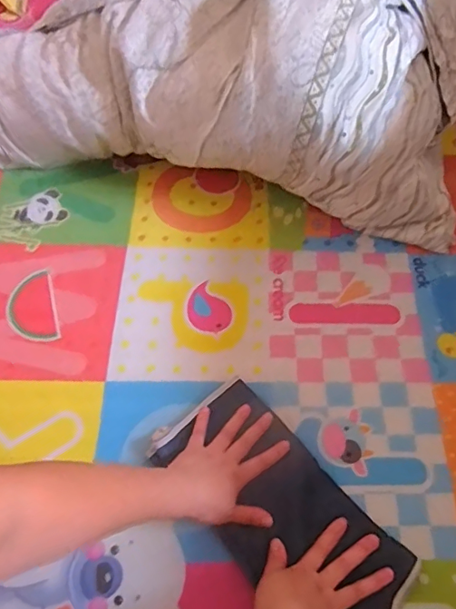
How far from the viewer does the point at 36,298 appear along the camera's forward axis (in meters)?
0.737

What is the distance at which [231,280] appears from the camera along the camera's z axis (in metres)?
0.751

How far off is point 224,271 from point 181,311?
0.090 metres

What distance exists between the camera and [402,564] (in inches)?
20.60

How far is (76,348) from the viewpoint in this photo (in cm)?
69.4

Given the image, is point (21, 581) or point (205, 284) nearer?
point (21, 581)

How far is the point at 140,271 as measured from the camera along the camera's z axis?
2.494 feet

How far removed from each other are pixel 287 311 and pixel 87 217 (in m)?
0.345

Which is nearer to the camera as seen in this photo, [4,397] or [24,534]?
[24,534]

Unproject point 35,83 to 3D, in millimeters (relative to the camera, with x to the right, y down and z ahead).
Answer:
(-267, -307, 772)

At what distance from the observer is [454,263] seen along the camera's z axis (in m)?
0.768

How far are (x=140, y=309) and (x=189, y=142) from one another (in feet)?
0.766

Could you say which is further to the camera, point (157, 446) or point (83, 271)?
point (83, 271)

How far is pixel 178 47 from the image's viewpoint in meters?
0.708

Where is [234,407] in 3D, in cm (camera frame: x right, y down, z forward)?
(0.9, 12.9, 62.9)

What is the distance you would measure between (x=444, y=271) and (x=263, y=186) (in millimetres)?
320

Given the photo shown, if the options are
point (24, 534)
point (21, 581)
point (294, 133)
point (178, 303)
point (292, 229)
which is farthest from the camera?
point (292, 229)

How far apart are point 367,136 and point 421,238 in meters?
0.203

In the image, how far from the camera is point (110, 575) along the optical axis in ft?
1.780

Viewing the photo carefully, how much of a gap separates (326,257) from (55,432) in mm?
446

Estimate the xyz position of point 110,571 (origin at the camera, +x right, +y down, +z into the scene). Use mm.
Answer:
(-126, 288, 545)

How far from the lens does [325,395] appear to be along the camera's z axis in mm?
650

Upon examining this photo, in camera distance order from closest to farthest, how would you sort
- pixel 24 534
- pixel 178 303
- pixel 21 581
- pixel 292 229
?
pixel 24 534, pixel 21 581, pixel 178 303, pixel 292 229
